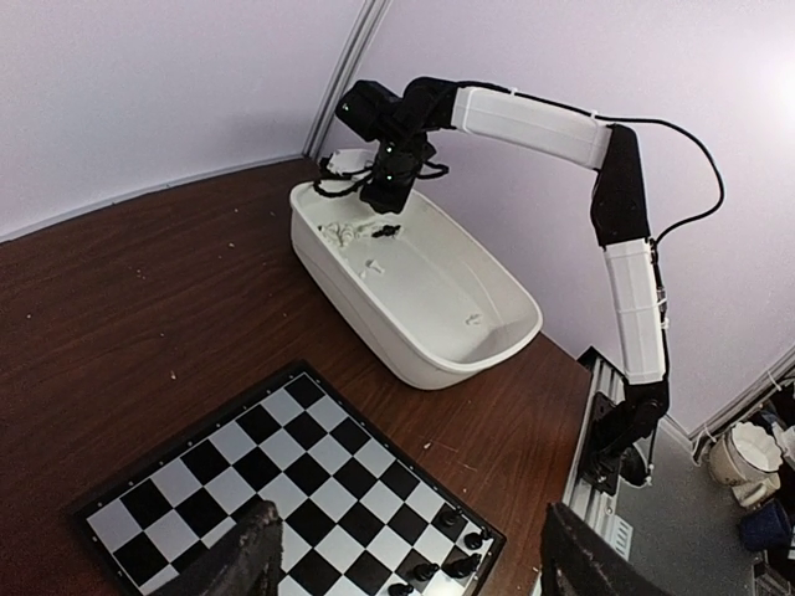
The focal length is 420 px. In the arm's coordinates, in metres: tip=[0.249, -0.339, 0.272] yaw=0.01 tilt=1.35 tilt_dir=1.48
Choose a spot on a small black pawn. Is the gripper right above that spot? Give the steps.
Small black pawn: at (462, 568)
Where the gripper would land: below the image
Gap right in the image ≈ 0.158 m
Gap up in the image ≈ 0.071 m
Image right, in the arm's axes = (cos(yaw), sin(yaw)) = (cos(0.01), sin(0.01)) = (1.000, 0.010)
Image up, in the arm's axes = (-sin(yaw), cos(yaw)) = (-0.010, 1.000)
Move = gap right * image right + gap up * image up = 0.158 * (1.000, 0.010) + 0.071 * (-0.010, 1.000) = (0.157, 0.073) m
Goal = tip + move = (0.249, -0.339) + (0.157, 0.073) = (0.406, -0.266) m
Distance to move = sqrt(0.157^2 + 0.073^2) = 0.173 m
Lined up (within 0.02 m)? 0.173 >= 0.02, so no
